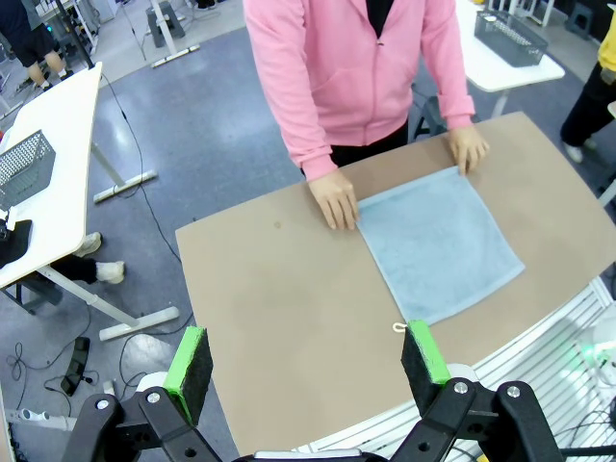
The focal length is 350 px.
(1) depth of the pale blue-grey towel at 438,242
In metres, please. Just the number.
Solution: 0.80
(2) Along the viewing direction, how far away is the surface at 497,285 (metres)? Just the number.
Solution: 0.74
(3) The surface at 345,292: less than 0.4 m from camera? Yes or no?
Solution: no
(4) How far is the surface at 131,234 from where the picture was taken (metres)? Just the number.
Solution: 1.95
(5) For this image, determine the depth of the surface at 300,342. In metres, please. Just the number.
Solution: 0.72
